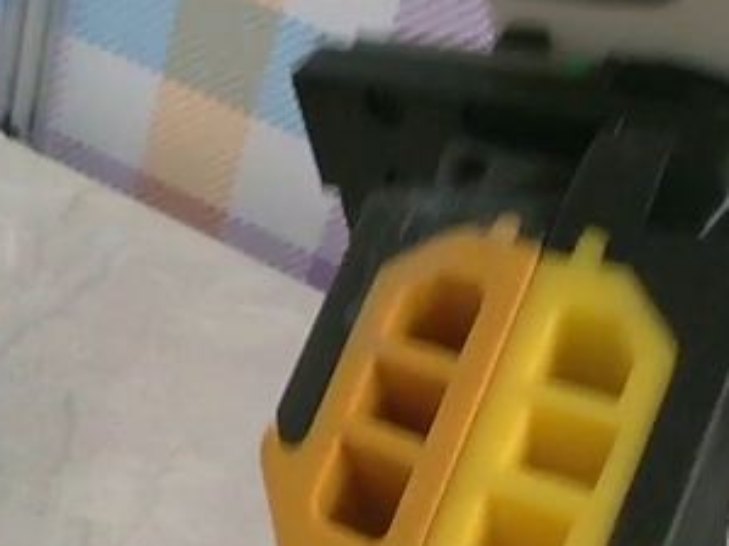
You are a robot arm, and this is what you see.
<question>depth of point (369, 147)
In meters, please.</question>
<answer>It's about 0.148 meters away.</answer>
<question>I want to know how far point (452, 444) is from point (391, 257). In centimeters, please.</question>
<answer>Roughly 2.7 centimeters.</answer>
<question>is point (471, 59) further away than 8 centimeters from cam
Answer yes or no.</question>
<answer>yes</answer>
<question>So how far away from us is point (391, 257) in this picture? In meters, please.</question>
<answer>It's roughly 0.123 meters from the lens.</answer>
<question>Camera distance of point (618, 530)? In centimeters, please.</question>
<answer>Around 9.8 centimeters.</answer>
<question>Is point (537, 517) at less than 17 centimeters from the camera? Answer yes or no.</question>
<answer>yes</answer>
